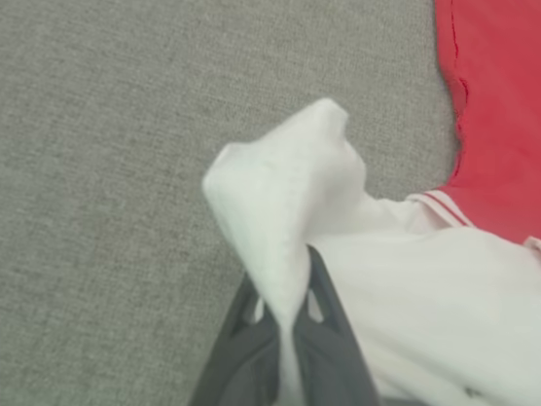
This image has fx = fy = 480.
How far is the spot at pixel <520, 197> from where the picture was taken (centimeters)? 19.1
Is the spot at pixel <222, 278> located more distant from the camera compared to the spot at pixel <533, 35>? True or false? false
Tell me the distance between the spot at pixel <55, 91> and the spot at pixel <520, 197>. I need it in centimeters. 18.5
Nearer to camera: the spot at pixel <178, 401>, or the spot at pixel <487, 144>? spot at pixel <178, 401>
